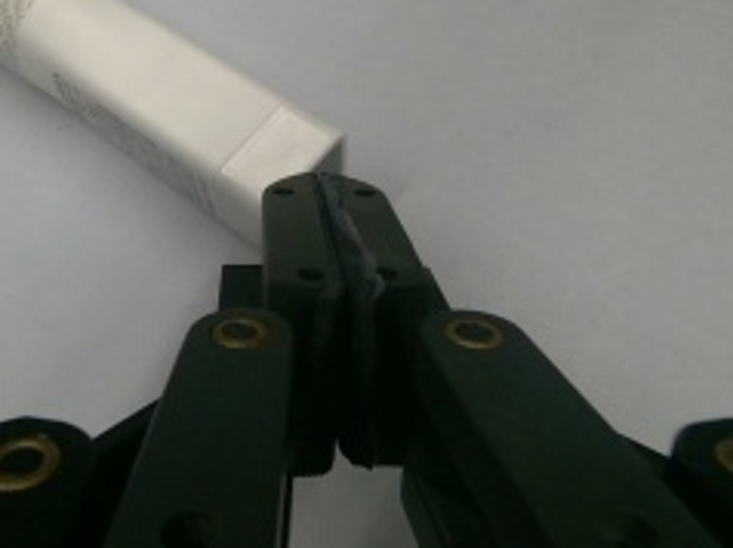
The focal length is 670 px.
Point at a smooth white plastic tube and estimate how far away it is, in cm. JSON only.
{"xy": [223, 140], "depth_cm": 11.2}
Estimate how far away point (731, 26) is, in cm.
13.6
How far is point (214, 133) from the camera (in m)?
0.113
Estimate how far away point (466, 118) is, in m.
0.133
